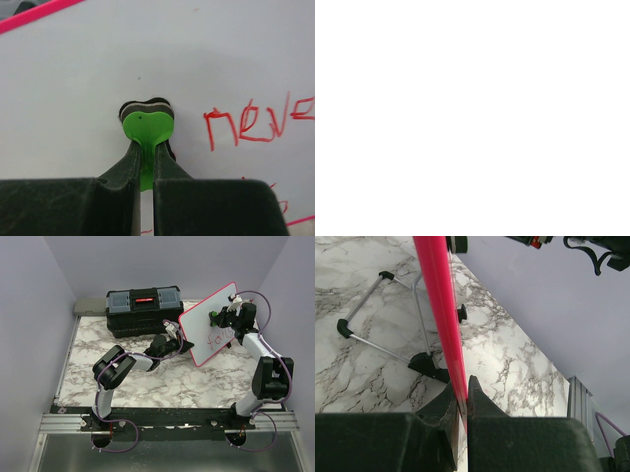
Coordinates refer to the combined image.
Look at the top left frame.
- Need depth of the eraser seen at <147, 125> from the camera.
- 12.4 centimeters
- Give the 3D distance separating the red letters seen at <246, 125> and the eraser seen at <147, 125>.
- 8.8 centimeters
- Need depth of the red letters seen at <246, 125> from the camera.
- 16.1 centimeters
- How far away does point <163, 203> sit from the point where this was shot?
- 3.0 centimeters
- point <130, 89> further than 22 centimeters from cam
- no
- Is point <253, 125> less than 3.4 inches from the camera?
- no
